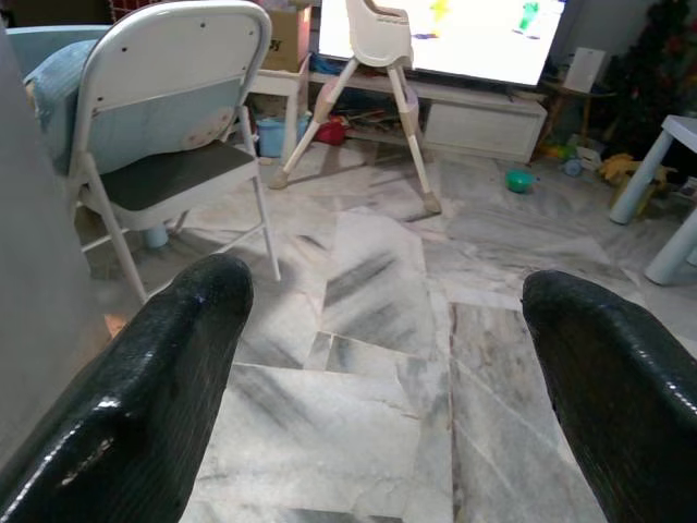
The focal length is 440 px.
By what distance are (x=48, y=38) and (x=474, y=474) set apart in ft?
3.942

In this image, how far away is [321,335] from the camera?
114.6cm

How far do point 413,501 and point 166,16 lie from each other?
37.16 inches

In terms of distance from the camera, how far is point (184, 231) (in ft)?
4.744

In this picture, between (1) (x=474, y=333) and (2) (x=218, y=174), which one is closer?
(2) (x=218, y=174)

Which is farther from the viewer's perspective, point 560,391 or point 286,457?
point 286,457

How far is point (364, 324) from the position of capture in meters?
1.197

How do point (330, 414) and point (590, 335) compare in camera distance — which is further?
point (330, 414)

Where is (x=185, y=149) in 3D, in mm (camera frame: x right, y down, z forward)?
(-375, -250, 1021)

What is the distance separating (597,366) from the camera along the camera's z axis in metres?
0.073

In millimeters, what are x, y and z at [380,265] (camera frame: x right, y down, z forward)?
(105, 24, 1419)

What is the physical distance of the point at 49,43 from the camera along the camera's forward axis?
33.77 inches

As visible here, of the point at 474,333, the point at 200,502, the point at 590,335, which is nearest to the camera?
the point at 590,335

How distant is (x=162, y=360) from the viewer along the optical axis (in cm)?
6.1

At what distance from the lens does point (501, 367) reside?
3.697 ft

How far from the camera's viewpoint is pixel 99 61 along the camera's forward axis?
0.659 meters

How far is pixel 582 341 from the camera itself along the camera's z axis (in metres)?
0.076

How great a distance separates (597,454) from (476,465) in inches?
37.23

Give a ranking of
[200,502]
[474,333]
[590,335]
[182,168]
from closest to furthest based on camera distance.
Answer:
[590,335] → [200,502] → [182,168] → [474,333]

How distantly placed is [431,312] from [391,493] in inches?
21.07

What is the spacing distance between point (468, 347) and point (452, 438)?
28.4 cm

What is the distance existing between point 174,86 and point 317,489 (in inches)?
31.77

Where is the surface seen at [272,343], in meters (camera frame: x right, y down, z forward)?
(-0.187, 0.214, 1.105)
